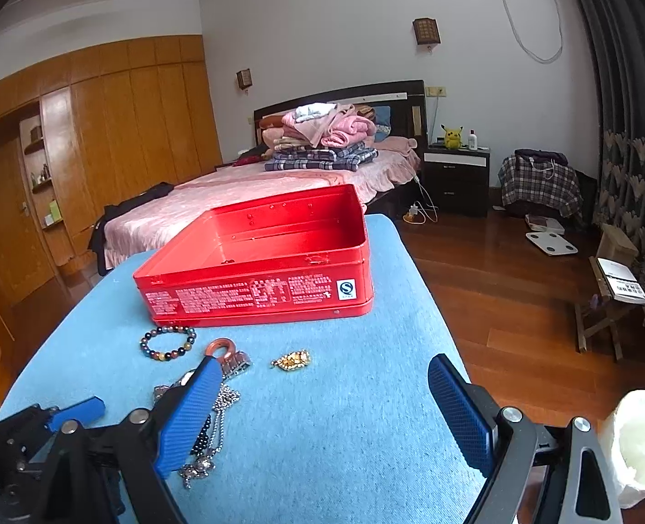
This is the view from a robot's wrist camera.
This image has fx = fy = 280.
Input: With the spot at (351, 182) as zero, what's the depth of the spot at (116, 110)? Report lengths in metres.
Output: 0.86
Input: From this vantage point, how far off is the spot at (309, 384)? Report lengths in metres.
Output: 0.19
Input: How far from the camera would you say the spot at (513, 322) is? Report lengths in metres.
Output: 0.84
Input: What's the range from the camera to the spot at (448, 192)? Report lengths in metres.
Output: 1.81
